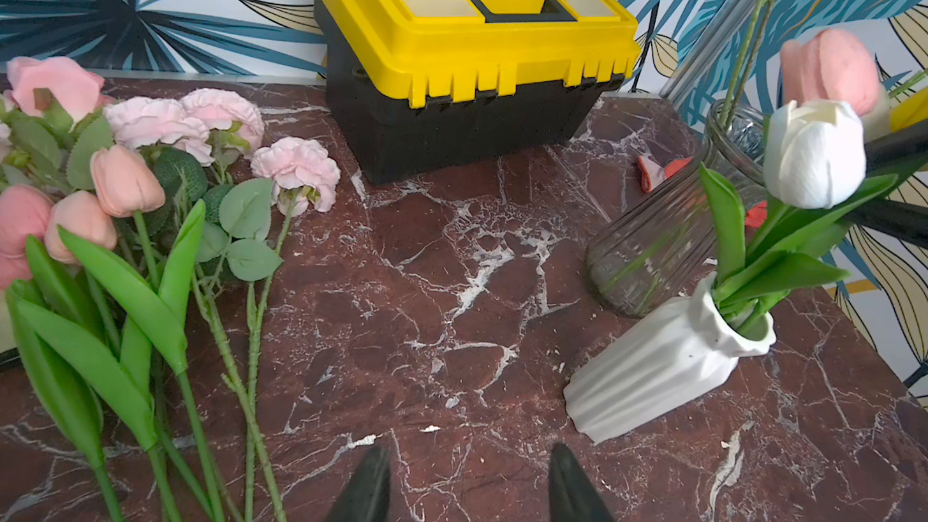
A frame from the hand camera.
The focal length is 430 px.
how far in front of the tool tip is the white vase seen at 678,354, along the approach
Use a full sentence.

Along the tool axis, the white vase seen at 678,354 sits beyond the tool tip by 6.0 inches.

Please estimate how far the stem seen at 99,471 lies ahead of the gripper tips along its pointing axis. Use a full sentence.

The forward distance from the fingertips along the tool axis to the stem seen at 99,471 is 4.0 inches.

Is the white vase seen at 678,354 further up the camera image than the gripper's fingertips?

Yes.

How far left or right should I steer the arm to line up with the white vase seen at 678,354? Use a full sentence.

To line the gripper up with the white vase seen at 678,354, it needs to move 5.5 inches to the right.

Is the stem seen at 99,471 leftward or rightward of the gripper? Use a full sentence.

Relative to my fingers, the stem seen at 99,471 is on my left.

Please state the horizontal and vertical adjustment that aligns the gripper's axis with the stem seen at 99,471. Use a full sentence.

Move the gripper 8.6 inches to the left and 6.0 inches down.

